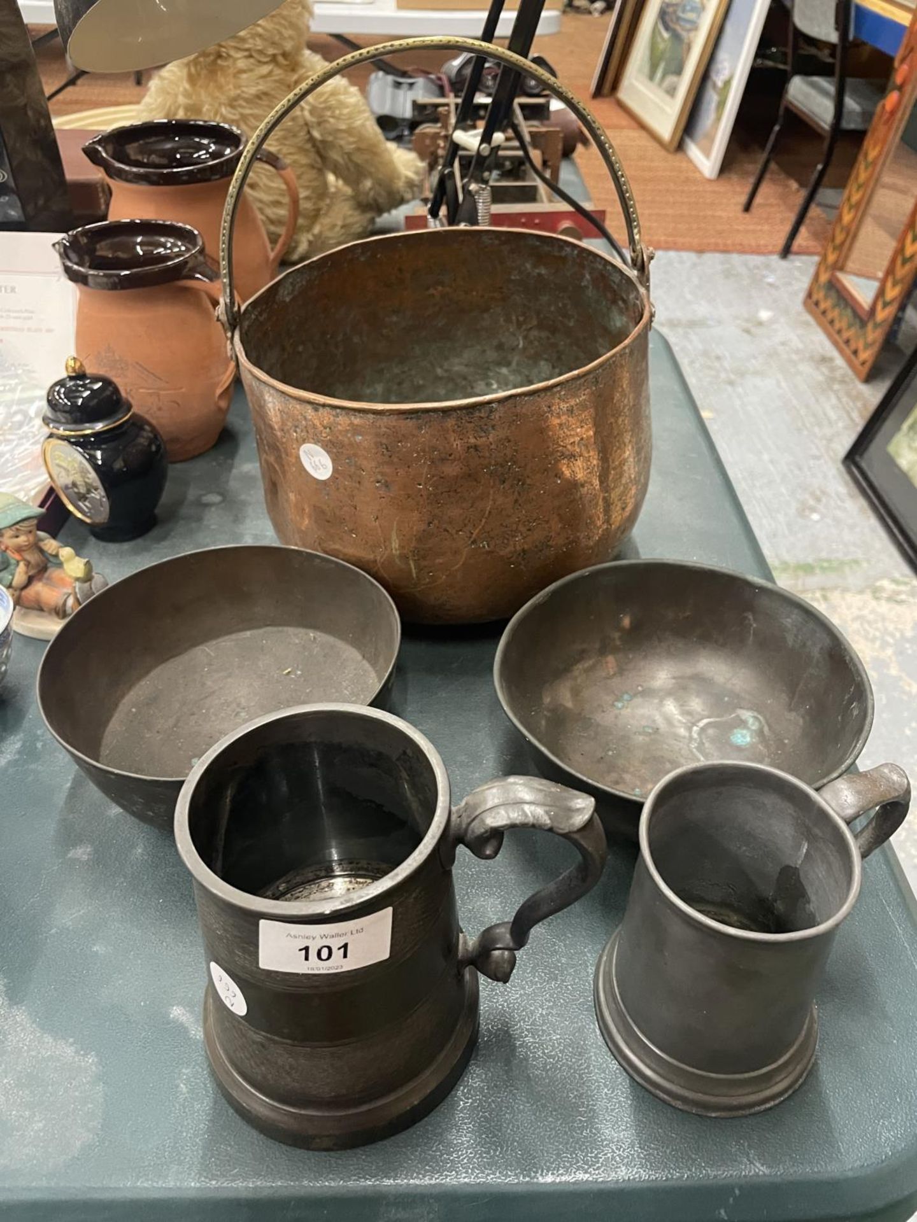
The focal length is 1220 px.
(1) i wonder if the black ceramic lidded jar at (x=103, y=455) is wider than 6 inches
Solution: no
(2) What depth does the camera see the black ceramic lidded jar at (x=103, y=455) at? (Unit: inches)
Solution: 28.1 inches
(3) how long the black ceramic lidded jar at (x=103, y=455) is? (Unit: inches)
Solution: 4.4 inches
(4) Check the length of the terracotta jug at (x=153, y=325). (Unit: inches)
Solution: 6.1 inches
